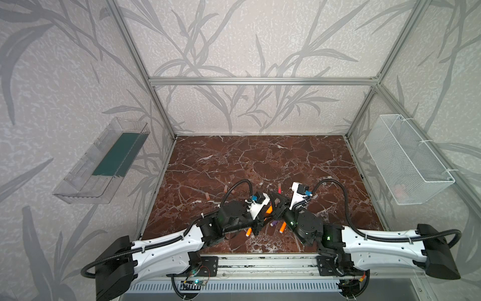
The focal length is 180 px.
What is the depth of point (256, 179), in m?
1.018
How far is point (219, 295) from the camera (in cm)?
69.3
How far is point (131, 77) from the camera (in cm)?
86.0
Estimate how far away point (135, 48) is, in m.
0.840
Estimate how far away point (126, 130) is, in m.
0.816
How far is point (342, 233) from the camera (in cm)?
53.6
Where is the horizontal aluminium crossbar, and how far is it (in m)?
(151, 80), 0.954 m
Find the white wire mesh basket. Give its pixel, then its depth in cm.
(405, 176), 79.3 cm
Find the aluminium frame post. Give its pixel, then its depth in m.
(129, 39), 0.800 m
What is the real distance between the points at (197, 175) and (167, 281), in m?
0.488
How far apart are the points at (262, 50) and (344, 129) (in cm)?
76.2
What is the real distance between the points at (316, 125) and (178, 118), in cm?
90.2
